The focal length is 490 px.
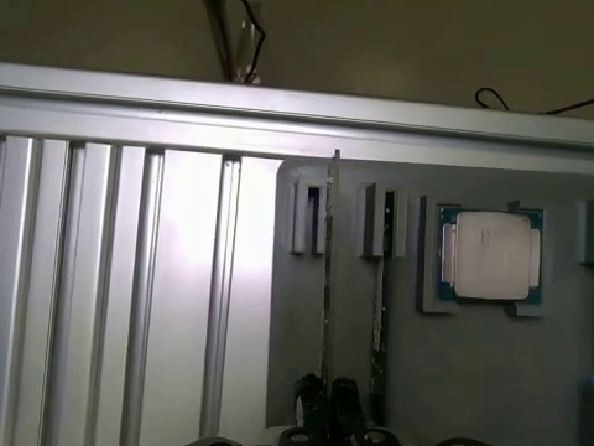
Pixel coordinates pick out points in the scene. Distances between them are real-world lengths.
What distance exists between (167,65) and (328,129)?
3.145ft

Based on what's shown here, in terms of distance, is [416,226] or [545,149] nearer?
[416,226]

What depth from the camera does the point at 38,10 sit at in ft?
3.63

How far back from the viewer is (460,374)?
0.796ft

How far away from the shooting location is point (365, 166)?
25.1 centimetres

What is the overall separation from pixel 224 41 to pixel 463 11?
2.703 ft

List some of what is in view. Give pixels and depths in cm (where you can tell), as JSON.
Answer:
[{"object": "processor chip", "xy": [491, 254], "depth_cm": 23.7}, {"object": "ram", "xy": [328, 271]}, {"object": "grey holder", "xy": [484, 383], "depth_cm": 24.3}]

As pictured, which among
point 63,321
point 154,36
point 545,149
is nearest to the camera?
point 63,321

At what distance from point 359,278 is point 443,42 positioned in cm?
107.5

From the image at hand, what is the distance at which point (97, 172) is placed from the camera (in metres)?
0.25

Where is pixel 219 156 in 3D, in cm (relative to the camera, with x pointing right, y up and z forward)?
(-4.0, 3.4, 25.4)

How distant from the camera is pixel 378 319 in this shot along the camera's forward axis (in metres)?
0.23

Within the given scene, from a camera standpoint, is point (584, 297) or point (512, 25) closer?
point (584, 297)

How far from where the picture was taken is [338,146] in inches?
10.19

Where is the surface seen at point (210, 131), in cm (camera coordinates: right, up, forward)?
(-4.5, 4.7, 25.4)

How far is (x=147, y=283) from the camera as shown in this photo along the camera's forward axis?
9.65 inches

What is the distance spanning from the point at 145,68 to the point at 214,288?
99.0 cm

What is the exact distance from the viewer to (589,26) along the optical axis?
1.21m
